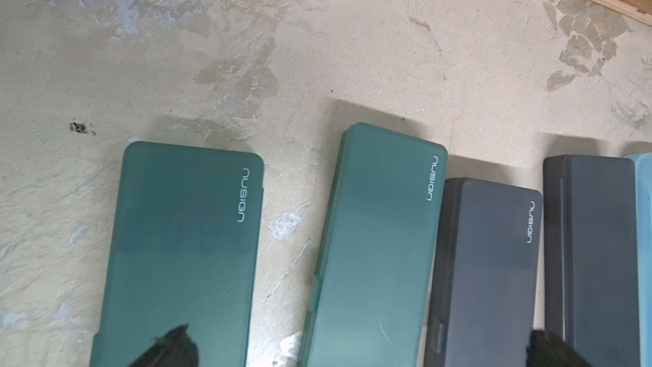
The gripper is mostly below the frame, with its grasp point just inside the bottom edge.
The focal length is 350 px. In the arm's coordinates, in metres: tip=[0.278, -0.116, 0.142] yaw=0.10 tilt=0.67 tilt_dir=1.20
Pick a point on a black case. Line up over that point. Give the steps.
Black case: pixel (481, 307)
Spot straight below the gripper: (296, 262)
Offset right in the picture ~ 0.116 m
Offset up in the picture ~ -0.030 m
Picture right, in the arm's axes = (cos(yaw), sin(yaw)) = (cos(0.10), sin(0.10)) = (0.995, 0.100)
Picture up, in the arm's axes = (-sin(yaw), cos(yaw)) = (-0.100, 0.995)
Move = offset right * picture right + offset up * picture up = 0.116 * (0.995, 0.100) + (-0.030) * (-0.100, 0.995) = (0.118, -0.018) m
New position = tip + move = (0.278, -0.116) + (0.118, -0.018) = (0.396, -0.134) m
Length of the move = sqrt(0.118**2 + (-0.018)**2) = 0.119 m
Lined up before the move (within 0.02 m)? 0.119 >= 0.02, so no
